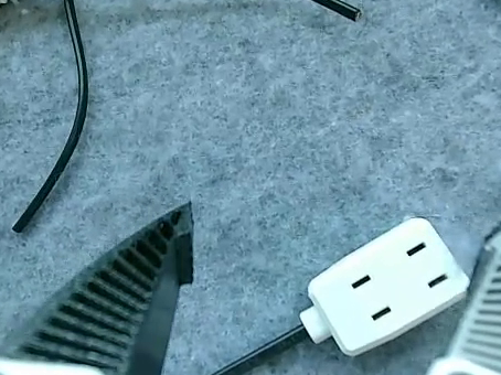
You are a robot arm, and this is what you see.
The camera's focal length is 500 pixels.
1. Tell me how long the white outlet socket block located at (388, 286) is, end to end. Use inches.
2.2 in.
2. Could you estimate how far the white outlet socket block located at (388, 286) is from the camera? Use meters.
0.169 m.
